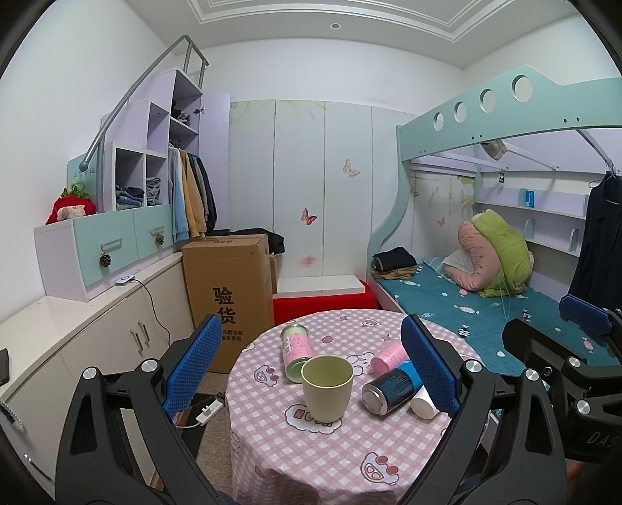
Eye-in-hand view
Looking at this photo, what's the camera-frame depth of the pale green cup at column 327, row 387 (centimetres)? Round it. Roughly 29 centimetres
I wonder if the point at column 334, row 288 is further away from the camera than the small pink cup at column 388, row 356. Yes
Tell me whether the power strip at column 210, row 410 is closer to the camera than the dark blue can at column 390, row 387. No
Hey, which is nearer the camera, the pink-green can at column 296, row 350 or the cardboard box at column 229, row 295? The pink-green can
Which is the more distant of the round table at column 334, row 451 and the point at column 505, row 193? The point at column 505, row 193
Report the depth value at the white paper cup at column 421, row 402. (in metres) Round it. Roughly 0.30 metres
